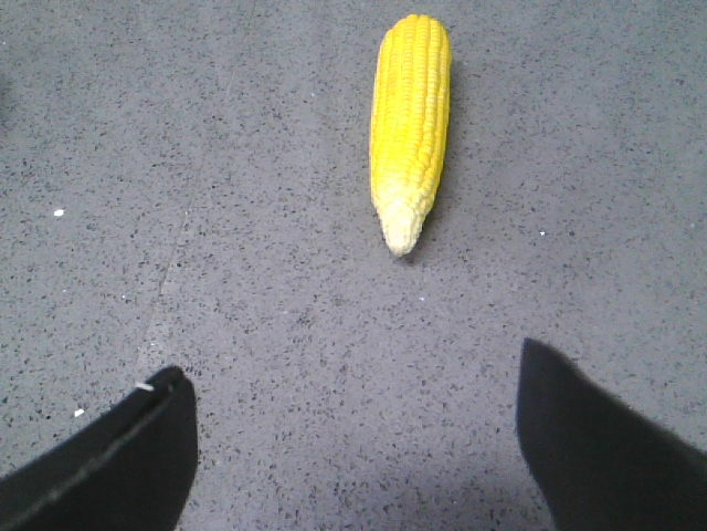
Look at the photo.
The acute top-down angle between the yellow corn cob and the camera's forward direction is 7°.
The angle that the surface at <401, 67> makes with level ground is 16°.
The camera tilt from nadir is 32°.
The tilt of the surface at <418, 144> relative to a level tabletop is 17°.
